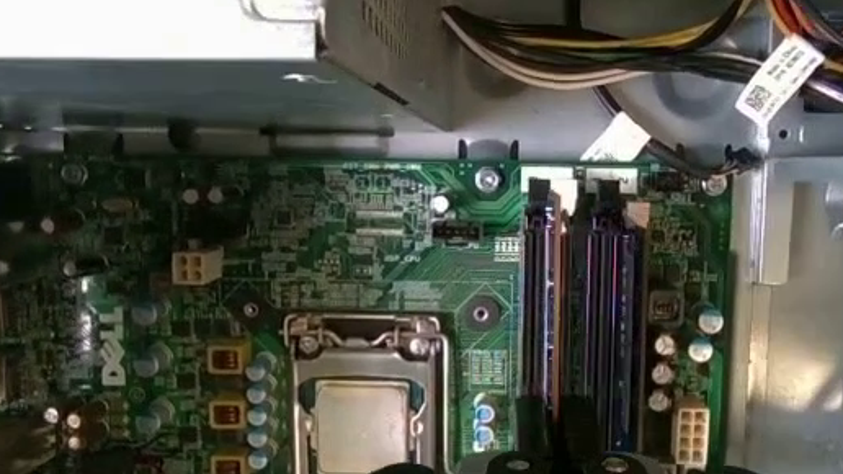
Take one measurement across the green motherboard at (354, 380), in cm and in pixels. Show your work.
Actual span: about 23.6 cm
Opposite edges: (8, 380), (724, 380)
Span in pixels = 724 - 8 = 716 px
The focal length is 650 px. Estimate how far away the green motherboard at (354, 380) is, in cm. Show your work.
Depth = focal length * actual span / span in pixels = 650 * 23.6 / 716 = 21.4 cm
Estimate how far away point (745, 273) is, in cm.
21.7
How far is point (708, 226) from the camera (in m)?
0.208
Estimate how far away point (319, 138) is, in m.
0.208
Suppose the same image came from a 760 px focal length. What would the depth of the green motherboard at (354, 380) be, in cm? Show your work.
Depth = focal length * actual span / span in pixels = 760 * 23.6 / 716 = 25.1 cm
